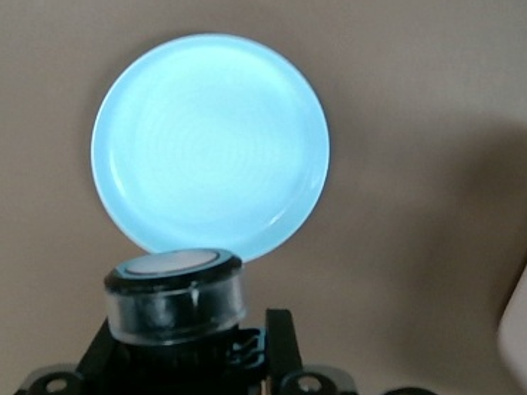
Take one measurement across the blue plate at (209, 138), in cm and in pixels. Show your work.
Real span: about 18.8 cm
Edge pixels: (92, 136), (328, 154)
Span in pixels = sqrt((328 - 92)^2 + (154 - 136)^2) = 237 px
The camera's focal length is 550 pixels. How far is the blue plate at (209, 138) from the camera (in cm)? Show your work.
Distance = focal length * real span / span in pixels = 550 * 18.8 / 237 = 43.6 cm
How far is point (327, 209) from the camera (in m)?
0.469
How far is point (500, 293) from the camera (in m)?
0.500
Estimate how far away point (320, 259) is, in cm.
47.9
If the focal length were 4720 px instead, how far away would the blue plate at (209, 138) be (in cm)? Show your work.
Distance = focal length * real span / span in pixels = 4720 * 18.8 / 237 = 374.4 cm
